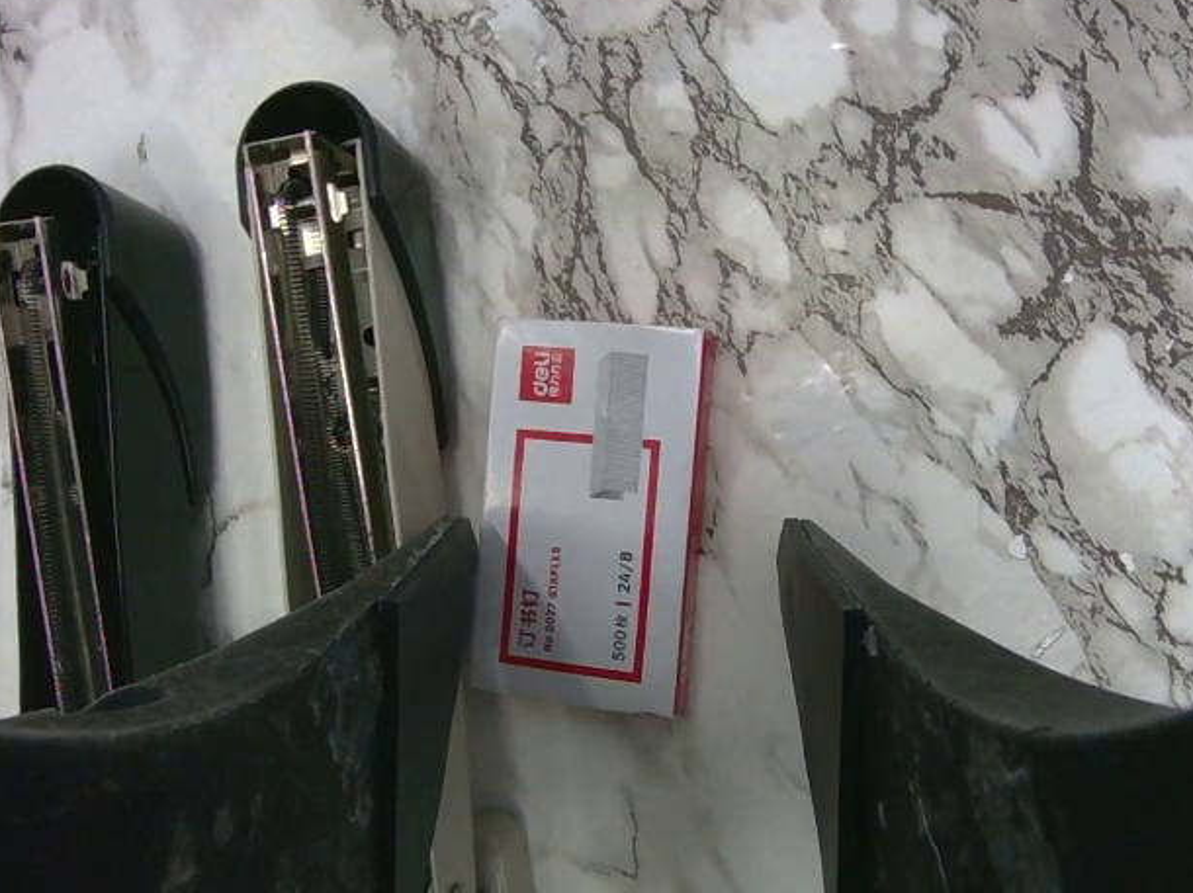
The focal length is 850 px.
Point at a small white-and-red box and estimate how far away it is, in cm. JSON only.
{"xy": [589, 546], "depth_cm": 15.5}
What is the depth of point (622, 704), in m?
0.151
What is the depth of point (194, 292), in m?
0.179
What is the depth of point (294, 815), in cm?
7.3
